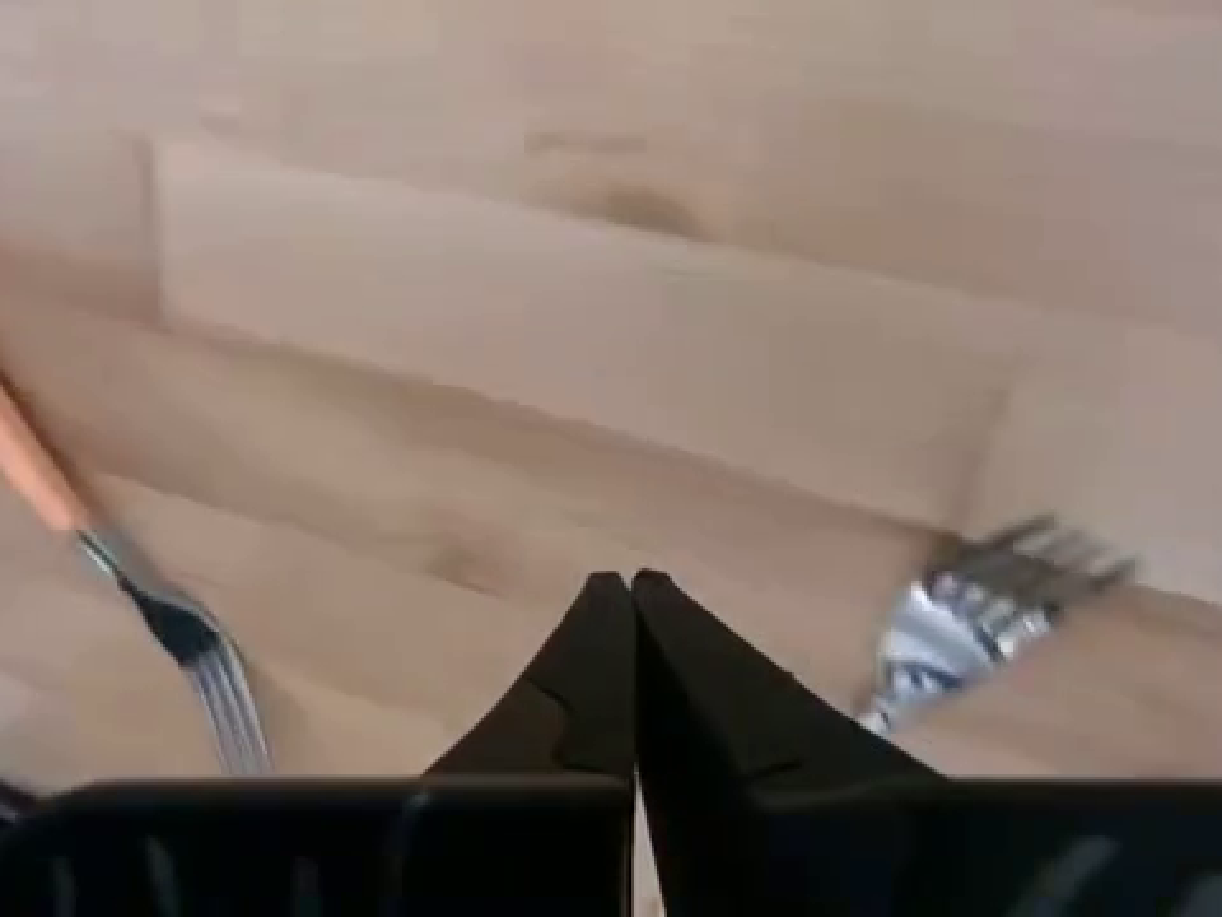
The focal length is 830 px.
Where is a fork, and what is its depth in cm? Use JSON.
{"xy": [986, 602], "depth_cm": 16.2}
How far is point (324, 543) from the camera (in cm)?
21.4
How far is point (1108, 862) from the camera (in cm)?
3.7
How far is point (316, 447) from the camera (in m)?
0.203
